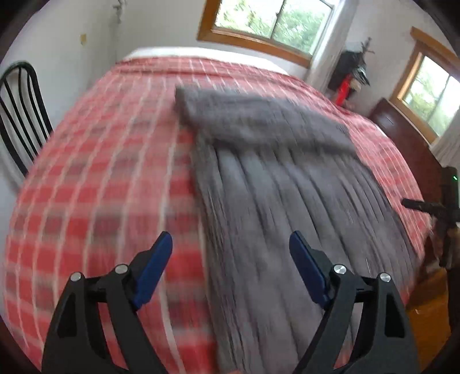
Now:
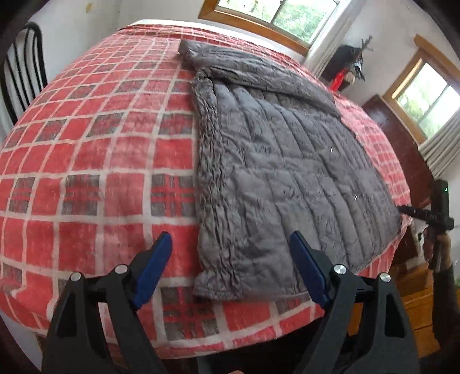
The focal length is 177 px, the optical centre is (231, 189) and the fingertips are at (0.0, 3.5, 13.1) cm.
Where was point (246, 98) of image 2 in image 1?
[256, 170]
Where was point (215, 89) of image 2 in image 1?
[220, 163]
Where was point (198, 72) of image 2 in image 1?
[198, 137]
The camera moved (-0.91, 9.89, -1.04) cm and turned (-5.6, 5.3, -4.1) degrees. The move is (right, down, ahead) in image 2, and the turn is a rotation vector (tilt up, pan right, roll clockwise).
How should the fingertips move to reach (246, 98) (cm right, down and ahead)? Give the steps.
In image 1: (256, 170)
Lens distortion: too large to triangulate
Estimated depth ~ 25.6 cm
Right of the camera ~ 2.5 cm
Down from the camera ~ -14.6 cm
Offset = (right, down, depth) - fingertips = (2.5, -14.6, 25.6) - (0.0, 3.5, 13.1) = (2.5, -18.1, 12.5) cm
Would the fingertips close on that exact spot? no
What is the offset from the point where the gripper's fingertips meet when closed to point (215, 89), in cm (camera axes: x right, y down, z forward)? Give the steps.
In image 1: (220, 163)
Lens distortion: too large to triangulate
Estimated depth ~ 24.1 cm
Right of the camera ~ -2.4 cm
Down from the camera ~ -15.3 cm
Offset = (right, down, depth) - fingertips = (-2.4, -15.3, 24.1) - (0.0, 3.5, 13.1) = (-2.4, -18.8, 11.0) cm
Would the fingertips close on that exact spot? no
